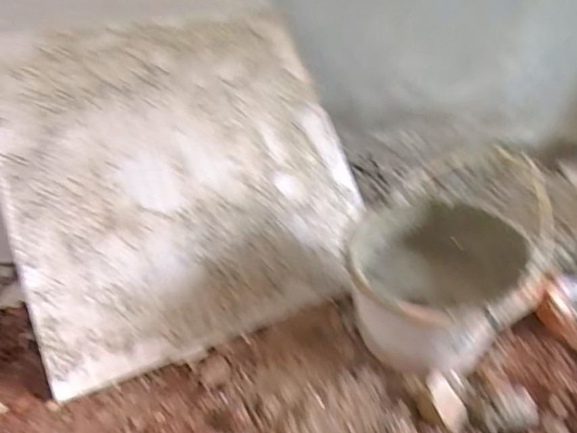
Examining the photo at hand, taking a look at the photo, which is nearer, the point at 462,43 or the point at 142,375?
the point at 142,375

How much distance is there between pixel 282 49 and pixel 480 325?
0.647 metres

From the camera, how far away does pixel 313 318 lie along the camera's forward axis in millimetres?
822

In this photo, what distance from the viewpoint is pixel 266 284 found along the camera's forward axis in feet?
2.764

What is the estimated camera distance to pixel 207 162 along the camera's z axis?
2.833ft

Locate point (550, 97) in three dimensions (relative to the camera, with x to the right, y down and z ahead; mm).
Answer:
(626, -284, 1151)

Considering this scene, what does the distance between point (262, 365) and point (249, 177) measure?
0.335 metres

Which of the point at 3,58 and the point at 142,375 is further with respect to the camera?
the point at 3,58

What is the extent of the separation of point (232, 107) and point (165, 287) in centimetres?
35.5

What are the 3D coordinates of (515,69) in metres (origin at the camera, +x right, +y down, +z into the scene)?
(0.520, -0.336, 1.103)

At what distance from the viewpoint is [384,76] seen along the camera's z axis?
111.4 centimetres

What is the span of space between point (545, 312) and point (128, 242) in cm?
71.1

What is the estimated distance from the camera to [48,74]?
82.1 cm

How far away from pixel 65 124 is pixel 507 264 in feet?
2.486

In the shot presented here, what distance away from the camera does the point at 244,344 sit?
790 millimetres

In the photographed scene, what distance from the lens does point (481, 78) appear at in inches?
44.09

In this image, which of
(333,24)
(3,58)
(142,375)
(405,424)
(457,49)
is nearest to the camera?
(405,424)

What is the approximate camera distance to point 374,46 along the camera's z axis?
3.401 feet

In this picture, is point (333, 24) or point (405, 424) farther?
point (333, 24)

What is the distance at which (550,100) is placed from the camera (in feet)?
3.802

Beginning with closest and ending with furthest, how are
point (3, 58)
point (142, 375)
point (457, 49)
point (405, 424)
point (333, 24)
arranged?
point (405, 424)
point (142, 375)
point (3, 58)
point (333, 24)
point (457, 49)

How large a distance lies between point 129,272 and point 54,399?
0.208 m

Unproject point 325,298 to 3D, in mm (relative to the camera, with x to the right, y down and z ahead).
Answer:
(66, 146, 859)
